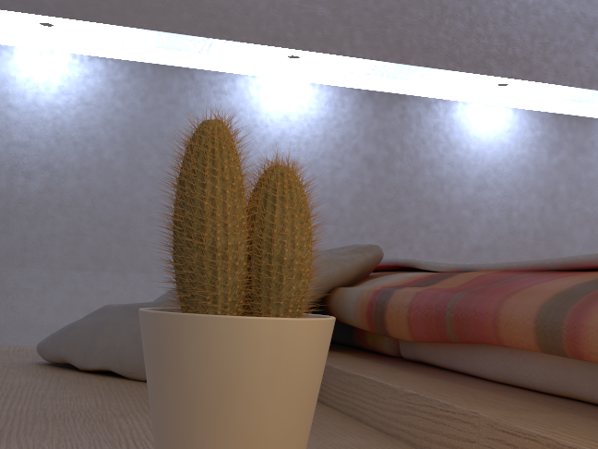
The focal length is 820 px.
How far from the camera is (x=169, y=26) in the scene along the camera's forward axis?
120 inches

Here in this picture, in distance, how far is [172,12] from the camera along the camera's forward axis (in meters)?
3.04

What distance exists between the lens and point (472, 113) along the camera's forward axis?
3622mm

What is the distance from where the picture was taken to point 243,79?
10.9ft

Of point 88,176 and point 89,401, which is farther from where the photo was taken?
point 88,176

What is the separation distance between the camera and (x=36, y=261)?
10.1ft

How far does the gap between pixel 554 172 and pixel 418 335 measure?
291 cm

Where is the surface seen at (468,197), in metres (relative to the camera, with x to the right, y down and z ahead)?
(0.75, -0.12, 3.59)

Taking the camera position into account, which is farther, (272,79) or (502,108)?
(502,108)

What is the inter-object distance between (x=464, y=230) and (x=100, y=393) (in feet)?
8.79

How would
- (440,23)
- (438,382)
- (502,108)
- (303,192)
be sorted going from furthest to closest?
(502,108) → (440,23) → (438,382) → (303,192)

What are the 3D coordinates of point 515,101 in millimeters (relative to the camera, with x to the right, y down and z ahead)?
(982, -559, 3688)

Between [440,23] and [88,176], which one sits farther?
[440,23]

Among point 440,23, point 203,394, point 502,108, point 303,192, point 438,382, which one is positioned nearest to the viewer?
point 203,394

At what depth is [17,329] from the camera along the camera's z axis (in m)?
3.03

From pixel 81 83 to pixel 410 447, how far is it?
8.66 ft

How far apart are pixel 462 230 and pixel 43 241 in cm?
174

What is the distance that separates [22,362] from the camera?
1.43 m

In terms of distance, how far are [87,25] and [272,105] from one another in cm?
80

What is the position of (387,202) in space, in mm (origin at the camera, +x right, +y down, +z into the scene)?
(376, -93, 3481)

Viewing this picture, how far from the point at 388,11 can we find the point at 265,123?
67cm

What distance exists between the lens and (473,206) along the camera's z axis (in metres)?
3.60

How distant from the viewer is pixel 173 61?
3.26 meters
